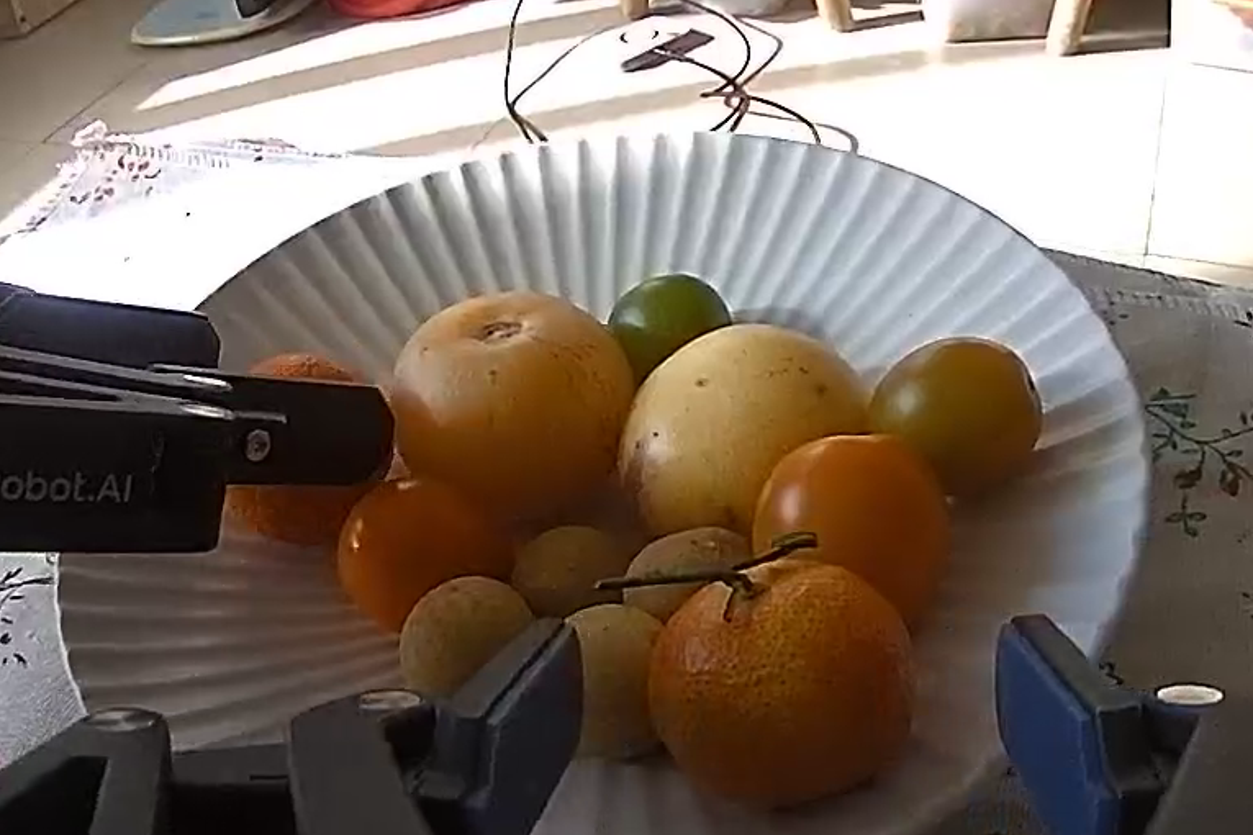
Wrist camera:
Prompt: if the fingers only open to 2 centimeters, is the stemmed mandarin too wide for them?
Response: Yes.

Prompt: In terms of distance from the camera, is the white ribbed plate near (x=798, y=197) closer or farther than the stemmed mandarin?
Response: Farther.

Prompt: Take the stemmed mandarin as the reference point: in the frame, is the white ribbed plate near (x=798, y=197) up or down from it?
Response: Up.

